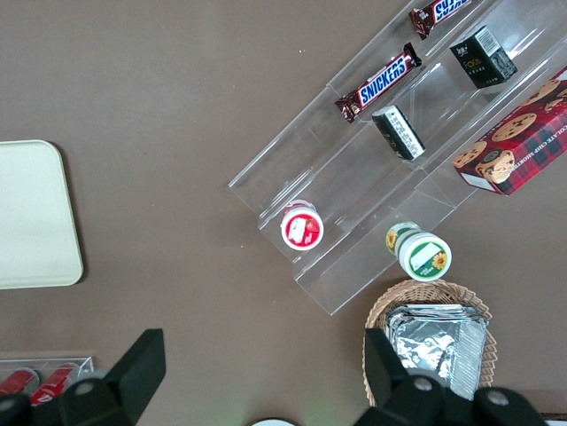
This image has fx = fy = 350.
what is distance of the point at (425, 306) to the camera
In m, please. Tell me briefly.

From the viewpoint of this photo, the point at (425, 306) is 0.596m away.

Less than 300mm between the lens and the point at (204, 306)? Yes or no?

No

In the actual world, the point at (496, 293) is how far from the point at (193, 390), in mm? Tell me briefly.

The actual distance between the point at (496, 293) and the point at (193, 390) is close to 605mm.

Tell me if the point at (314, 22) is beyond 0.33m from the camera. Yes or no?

Yes

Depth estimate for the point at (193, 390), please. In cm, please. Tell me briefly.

The camera is separated from the point at (193, 390) by 69.1cm.

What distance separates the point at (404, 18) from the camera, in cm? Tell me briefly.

The distance between the lens and the point at (404, 18) is 53.7cm.

